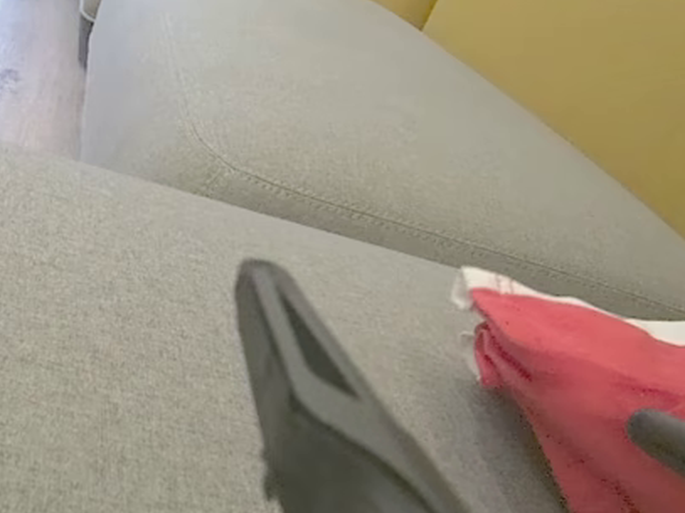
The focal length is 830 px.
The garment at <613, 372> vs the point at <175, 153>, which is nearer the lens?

Comparing the garment at <613, 372> and the point at <175, 153>, the smaller distance from the camera belongs to the garment at <613, 372>.

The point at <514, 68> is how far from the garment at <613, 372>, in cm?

The direct distance between the garment at <613, 372> and the point at <514, 68> works out to 117.2 centimeters.

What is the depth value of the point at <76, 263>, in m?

In this image, the depth of the point at <76, 263> is roughly 0.314 meters.

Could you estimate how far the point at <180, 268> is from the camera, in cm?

The point at <180, 268> appears at a camera distance of 34.8 centimeters.

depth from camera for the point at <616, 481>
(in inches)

Seen from the camera, the point at <616, 481> lies at a depth of 11.5 inches.

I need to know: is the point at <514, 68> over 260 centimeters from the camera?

No

